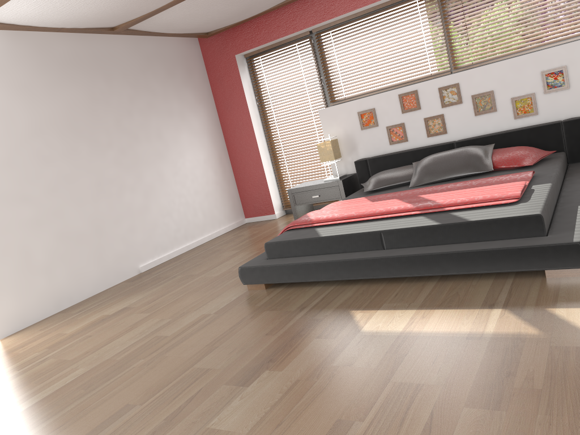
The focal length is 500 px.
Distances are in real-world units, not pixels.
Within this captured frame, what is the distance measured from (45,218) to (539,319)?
13.0 ft

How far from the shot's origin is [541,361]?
1869mm

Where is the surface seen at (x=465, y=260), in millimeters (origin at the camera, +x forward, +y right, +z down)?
(2765, 968, 235)

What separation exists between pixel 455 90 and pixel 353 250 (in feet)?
8.07

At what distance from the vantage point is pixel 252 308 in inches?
128

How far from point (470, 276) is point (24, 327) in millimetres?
3547

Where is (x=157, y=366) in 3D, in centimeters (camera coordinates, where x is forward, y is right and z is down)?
(270, -71, 80)

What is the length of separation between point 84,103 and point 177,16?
1237mm

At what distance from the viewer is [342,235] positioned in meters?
3.31

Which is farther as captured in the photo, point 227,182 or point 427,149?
point 227,182

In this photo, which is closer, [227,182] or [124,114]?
[124,114]

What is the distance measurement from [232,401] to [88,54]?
4133mm

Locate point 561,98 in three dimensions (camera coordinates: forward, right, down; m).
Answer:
(4.45, 2.40, -1.05)

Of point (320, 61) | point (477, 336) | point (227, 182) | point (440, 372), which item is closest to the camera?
point (440, 372)

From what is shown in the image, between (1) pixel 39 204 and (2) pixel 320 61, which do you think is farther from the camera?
(2) pixel 320 61

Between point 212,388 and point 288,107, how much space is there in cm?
445

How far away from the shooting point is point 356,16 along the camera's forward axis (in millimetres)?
5441

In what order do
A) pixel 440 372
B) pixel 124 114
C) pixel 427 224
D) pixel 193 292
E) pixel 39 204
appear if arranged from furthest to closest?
pixel 124 114 → pixel 39 204 → pixel 193 292 → pixel 427 224 → pixel 440 372

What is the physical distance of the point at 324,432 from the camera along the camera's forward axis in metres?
1.77

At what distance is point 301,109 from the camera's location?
241 inches

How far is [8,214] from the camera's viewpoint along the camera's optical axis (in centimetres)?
417

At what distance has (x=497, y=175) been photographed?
4.01 metres

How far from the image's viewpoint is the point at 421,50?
527 centimetres
